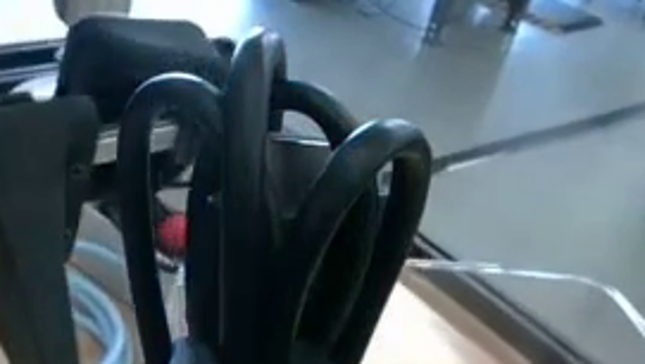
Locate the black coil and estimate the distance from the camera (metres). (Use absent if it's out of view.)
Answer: (251, 343), 0.10 metres
